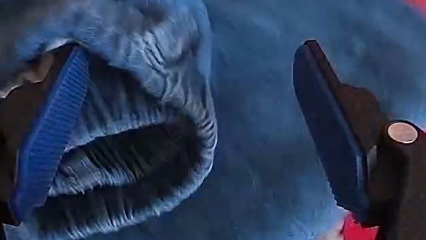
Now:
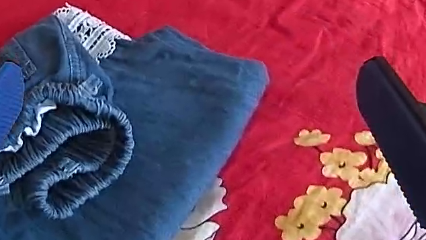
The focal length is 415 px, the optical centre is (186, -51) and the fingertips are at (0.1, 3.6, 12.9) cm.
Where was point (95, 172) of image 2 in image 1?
[129, 189]
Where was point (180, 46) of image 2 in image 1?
out of view
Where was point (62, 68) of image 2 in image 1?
out of view
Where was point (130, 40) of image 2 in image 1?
out of view
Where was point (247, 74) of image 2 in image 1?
out of view
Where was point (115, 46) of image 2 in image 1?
out of view
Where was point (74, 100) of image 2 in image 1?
[126, 61]
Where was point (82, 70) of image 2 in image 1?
out of view
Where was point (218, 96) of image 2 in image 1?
[391, 83]
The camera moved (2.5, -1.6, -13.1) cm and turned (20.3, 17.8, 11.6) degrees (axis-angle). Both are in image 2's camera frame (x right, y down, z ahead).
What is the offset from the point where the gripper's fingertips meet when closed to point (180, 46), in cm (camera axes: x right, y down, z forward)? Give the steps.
Same point in image 1: out of view, so can't triangulate
Depth: about 29.5 cm
Right of the camera = (x - centre x) * depth / focal length = (180 - 186) * 29.5 / 415 = -0.4 cm
Down from the camera = (y - centre y) * depth / focal length = (46 - (-51)) * 29.5 / 415 = 6.9 cm
Offset = (right, down, depth) - fingertips = (-0.4, 6.9, 29.5) - (0.1, 3.6, 12.9) = (-0.5, 3.3, 16.6) cm
Is that point where the fingertips would close? no
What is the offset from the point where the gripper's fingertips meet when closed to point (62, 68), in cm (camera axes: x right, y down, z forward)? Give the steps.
Same point in image 1: out of view, so can't triangulate
Depth: about 25.4 cm
Right of the camera: about -8.0 cm
Down from the camera: about 7.7 cm
Offset = (right, down, depth) - fingertips = (-8.0, 7.7, 25.4) - (0.1, 3.6, 12.9) = (-8.1, 4.1, 12.5) cm
Is that point where the fingertips would close? no
